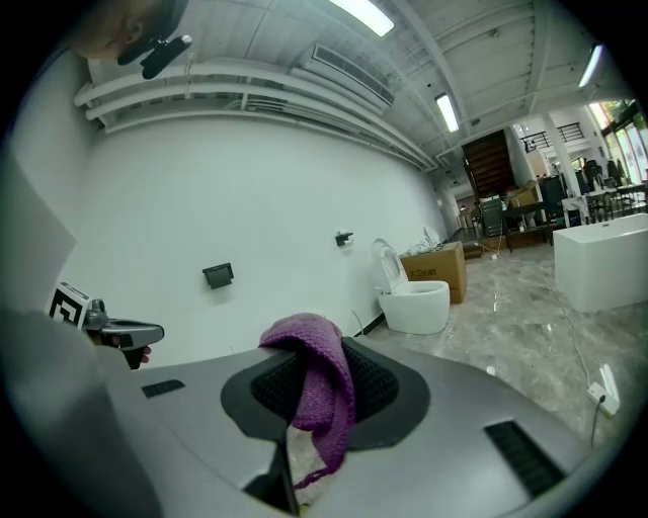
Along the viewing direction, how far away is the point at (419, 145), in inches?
112.8
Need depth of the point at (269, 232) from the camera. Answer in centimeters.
115.3
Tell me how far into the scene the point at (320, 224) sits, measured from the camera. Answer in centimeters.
143.9
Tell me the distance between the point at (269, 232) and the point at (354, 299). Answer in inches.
41.8
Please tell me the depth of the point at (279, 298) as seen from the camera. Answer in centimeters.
112.9
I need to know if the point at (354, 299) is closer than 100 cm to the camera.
no
